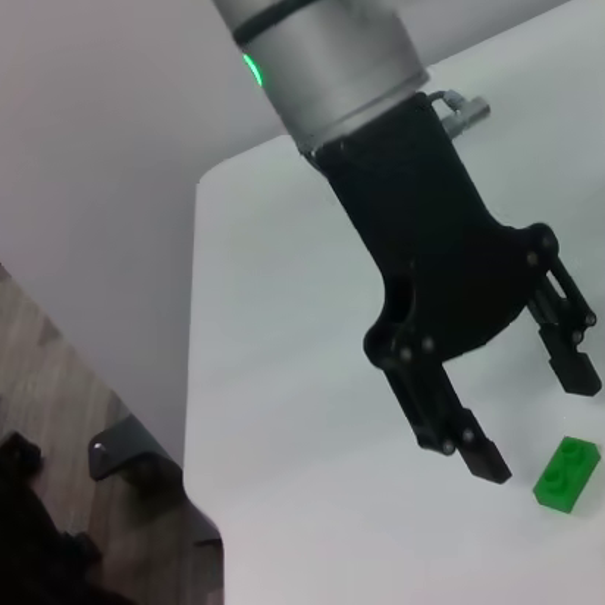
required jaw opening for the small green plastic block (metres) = 0.018
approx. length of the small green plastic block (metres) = 0.034
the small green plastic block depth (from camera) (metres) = 0.381
